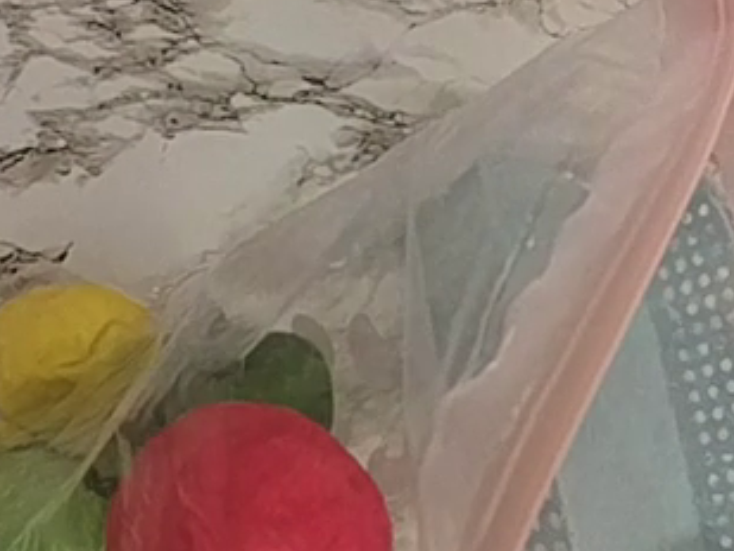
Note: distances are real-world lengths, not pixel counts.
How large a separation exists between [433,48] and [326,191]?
151 millimetres

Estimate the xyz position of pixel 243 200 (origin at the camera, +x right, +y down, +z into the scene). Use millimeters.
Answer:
(-65, -39, 415)

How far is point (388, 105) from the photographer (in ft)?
1.597

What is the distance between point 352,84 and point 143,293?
0.190 metres

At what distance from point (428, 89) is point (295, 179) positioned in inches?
5.00

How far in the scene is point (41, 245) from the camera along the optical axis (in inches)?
13.90

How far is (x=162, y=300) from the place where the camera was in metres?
0.374

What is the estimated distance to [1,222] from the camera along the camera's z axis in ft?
1.136

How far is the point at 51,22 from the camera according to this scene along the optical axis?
38.9cm

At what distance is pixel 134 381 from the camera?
31.5 centimetres

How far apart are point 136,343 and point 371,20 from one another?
283 millimetres

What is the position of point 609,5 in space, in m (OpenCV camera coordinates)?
(0.211, -0.240, 0.660)

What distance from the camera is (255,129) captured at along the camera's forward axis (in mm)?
433

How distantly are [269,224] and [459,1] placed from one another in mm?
249

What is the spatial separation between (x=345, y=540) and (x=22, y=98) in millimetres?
282

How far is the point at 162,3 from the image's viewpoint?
42.7 cm

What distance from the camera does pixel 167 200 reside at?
1.287 feet

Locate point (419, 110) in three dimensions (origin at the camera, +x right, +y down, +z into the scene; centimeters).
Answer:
(3.2, -10.4, 49.9)
